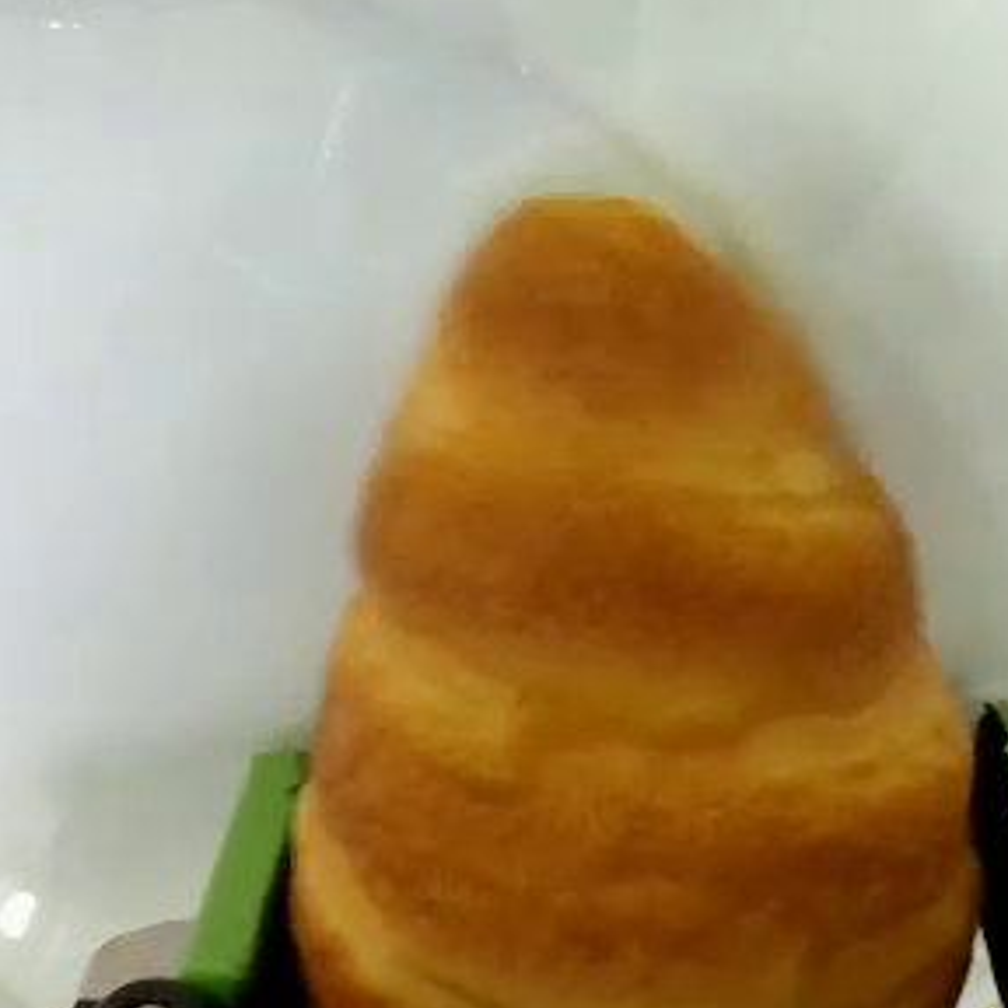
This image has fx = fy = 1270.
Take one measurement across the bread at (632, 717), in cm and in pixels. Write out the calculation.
True span ≈ 5.9 cm
Edges: (320, 717), (967, 717)
Span in the image = 967 − 320 = 647 px
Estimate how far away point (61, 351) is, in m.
0.119
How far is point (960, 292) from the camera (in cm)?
11.3
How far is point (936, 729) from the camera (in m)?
0.107
